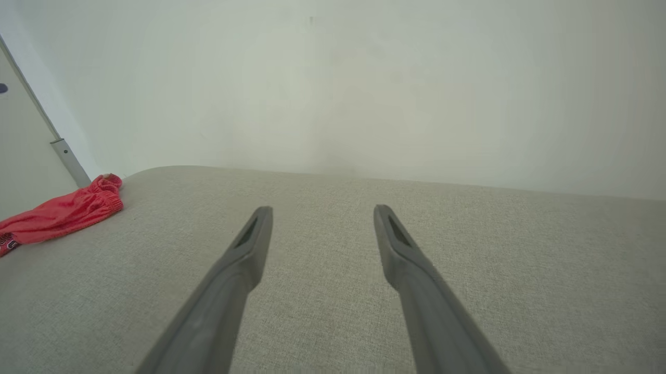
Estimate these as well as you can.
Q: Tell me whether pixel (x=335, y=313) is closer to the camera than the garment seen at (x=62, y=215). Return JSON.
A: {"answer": true}
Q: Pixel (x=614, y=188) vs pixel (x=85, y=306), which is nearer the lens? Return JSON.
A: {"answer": "pixel (x=85, y=306)"}
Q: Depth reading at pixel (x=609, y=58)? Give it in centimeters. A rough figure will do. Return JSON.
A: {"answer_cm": 33}
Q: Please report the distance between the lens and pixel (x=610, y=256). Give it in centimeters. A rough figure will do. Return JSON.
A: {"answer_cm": 22}
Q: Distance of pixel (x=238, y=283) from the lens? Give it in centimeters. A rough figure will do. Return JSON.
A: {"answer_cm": 8}
